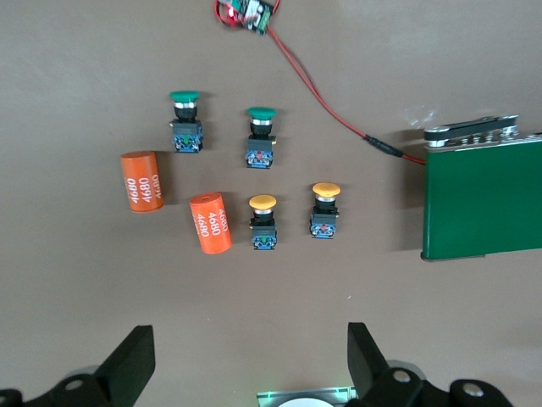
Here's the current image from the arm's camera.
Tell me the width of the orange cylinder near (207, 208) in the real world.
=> The orange cylinder near (207, 208): about 1.8 inches.
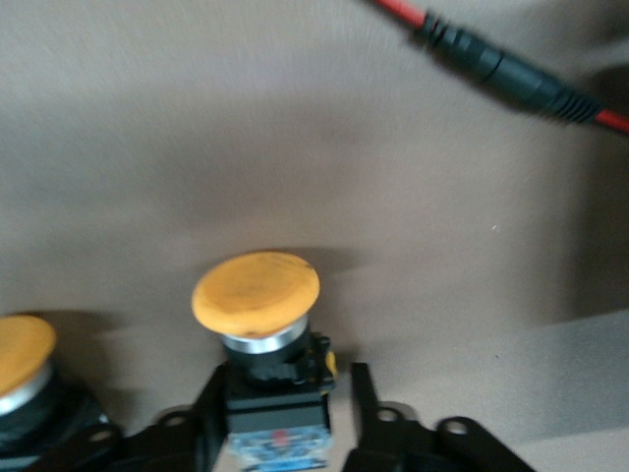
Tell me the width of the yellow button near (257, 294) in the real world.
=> The yellow button near (257, 294): about 1.5 inches.
